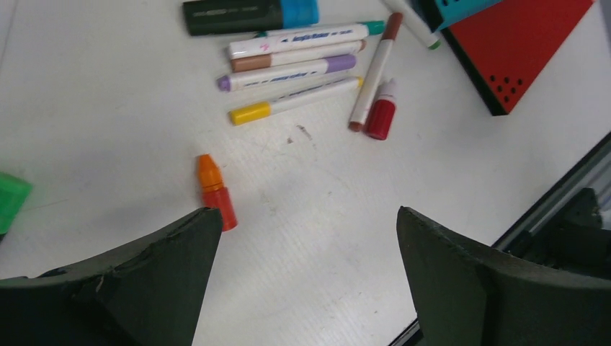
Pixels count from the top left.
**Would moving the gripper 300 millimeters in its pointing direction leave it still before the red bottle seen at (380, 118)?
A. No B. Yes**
A. No

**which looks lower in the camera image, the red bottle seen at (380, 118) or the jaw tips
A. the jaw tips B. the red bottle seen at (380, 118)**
A. the jaw tips

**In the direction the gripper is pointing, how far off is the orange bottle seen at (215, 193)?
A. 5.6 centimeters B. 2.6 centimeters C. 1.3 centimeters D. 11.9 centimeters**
A. 5.6 centimeters

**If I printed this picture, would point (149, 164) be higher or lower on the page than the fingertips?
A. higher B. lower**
A. higher

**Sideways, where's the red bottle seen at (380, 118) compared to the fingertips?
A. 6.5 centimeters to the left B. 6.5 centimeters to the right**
B. 6.5 centimeters to the right

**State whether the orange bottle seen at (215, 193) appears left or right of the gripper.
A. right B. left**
B. left

